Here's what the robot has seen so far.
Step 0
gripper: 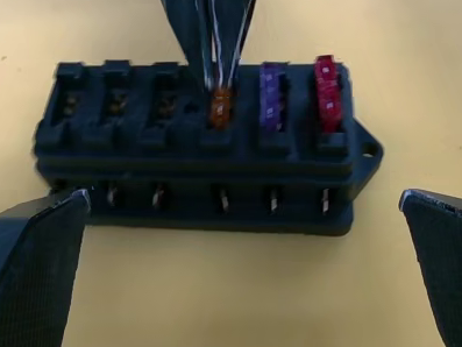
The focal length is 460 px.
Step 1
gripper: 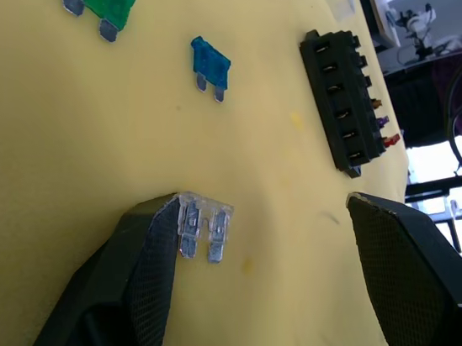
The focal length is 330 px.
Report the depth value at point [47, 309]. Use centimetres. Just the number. 6.1
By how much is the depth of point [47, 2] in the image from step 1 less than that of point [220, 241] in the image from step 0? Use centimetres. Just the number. 6.3
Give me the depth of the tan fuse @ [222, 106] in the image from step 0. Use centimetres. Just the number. 12.1
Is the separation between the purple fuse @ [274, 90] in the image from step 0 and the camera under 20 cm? Yes
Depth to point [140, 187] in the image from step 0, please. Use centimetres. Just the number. 13.2
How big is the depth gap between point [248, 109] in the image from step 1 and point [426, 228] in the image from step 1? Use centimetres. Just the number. 7.4
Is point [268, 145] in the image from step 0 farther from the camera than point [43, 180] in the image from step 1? Yes
